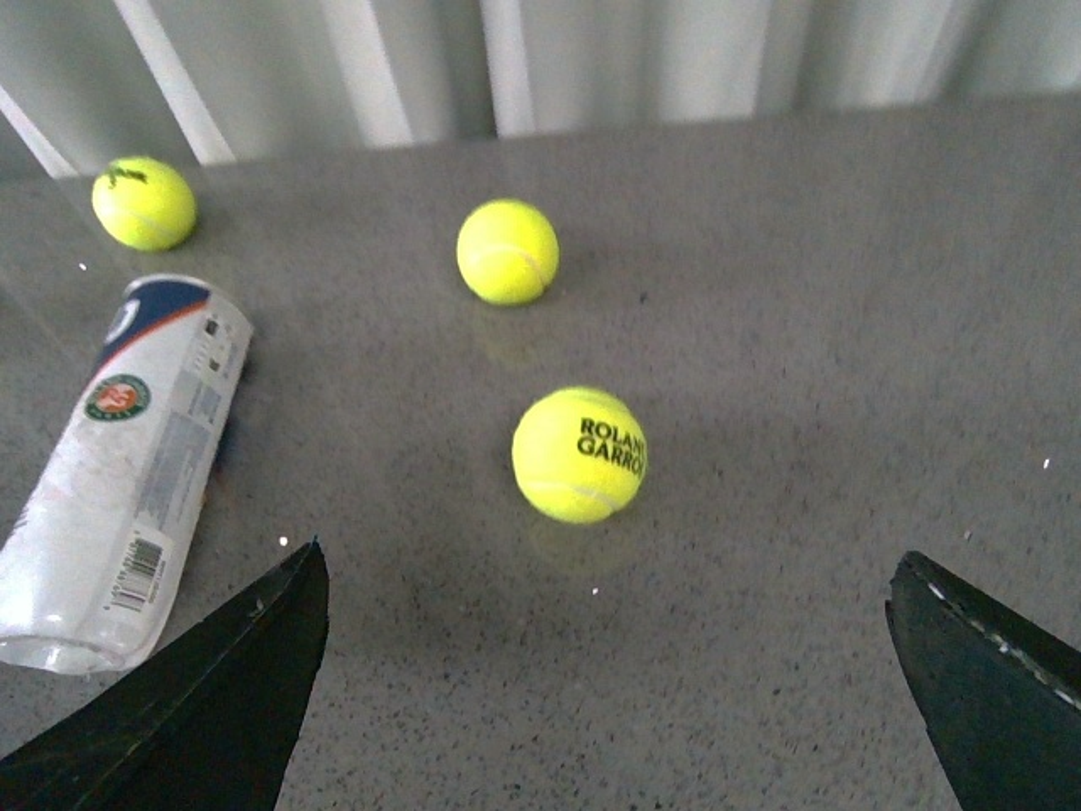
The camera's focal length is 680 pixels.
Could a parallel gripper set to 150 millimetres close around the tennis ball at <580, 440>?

yes

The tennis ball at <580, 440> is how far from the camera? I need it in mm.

321 millimetres

